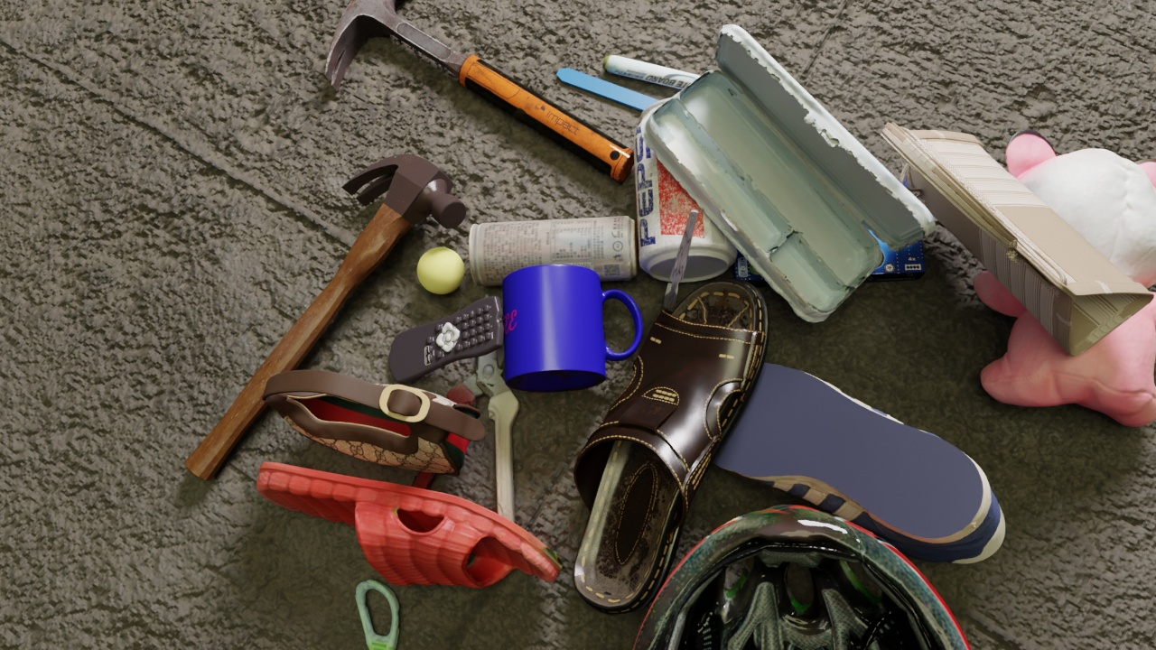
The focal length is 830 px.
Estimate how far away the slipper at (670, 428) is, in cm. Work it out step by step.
Opposite edges: (734, 281), (585, 600)
True span across the line of sight: about 26.1 cm
Span in pixels = sqrt((734 - 585)^2 + (600 - 281)^2) = 352 px
Depth = focal length * true span / span in pixels = 830 * 26.1 / 352 = 61.5 cm
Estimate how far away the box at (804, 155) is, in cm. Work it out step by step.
Opposite edges: (720, 30), (926, 236)
True span across the line of sight: about 20.9 cm
Span in pixels = sqrt((926 - 720)^2 + (236 - 30)^2) = 291 px
Depth = focal length * true span / span in pixels = 830 * 20.9 / 291 = 59.6 cm
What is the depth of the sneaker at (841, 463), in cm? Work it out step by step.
Opposite edges: (739, 413), (1004, 536)
True span across the line of sight: about 21.7 cm
Span in pixels = sqrt((1004 - 739)^2 + (536 - 413)^2) = 292 px
Depth = focal length * true span / span in pixels = 830 * 21.7 / 292 = 61.7 cm
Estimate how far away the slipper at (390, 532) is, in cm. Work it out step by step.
Opposite edges: (262, 496), (546, 546)
True span across the line of sight: about 21.5 cm
Span in pixels = sqrt((546 - 262)^2 + (546 - 496)^2) = 288 px
Depth = focal length * true span / span in pixels = 830 * 21.5 / 288 = 62.0 cm
